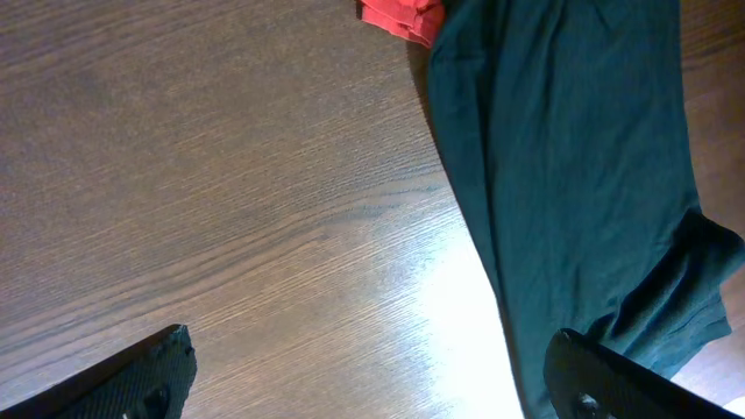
**Question:** Determine whether the black garment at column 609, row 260 is positioned to the right of the gripper in the frame.
**Answer:** yes

**Question:** Along the approach axis only, how far from the fingertips to the black garment?
**Answer:** roughly 8.5 inches

